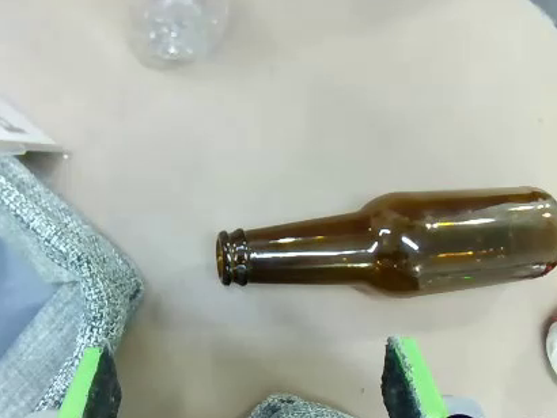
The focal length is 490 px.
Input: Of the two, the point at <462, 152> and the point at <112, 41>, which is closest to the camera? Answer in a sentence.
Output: In this photo, of the point at <462, 152> and the point at <112, 41>, the one closer to the camera is the point at <112, 41>.
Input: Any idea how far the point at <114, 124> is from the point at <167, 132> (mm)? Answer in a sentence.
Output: The real-world distance between the point at <114, 124> and the point at <167, 132> is approximately 30 mm.
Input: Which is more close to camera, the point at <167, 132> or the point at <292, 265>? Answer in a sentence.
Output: Of the point at <167, 132> and the point at <292, 265>, nearest the camera position is the point at <292, 265>.
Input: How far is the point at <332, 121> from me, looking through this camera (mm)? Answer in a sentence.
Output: In camera coordinates, the point at <332, 121> has a depth of 282 mm.
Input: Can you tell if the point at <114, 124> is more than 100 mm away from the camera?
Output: Yes
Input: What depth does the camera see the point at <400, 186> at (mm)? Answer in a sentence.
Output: The distance between the lens and the point at <400, 186> is 285 mm.
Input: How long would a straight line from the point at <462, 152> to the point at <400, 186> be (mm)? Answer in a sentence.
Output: The point at <462, 152> and the point at <400, 186> are 54 mm apart.
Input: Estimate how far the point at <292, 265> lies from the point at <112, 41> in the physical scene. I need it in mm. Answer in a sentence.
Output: The real-world distance between the point at <112, 41> and the point at <292, 265> is approximately 163 mm.
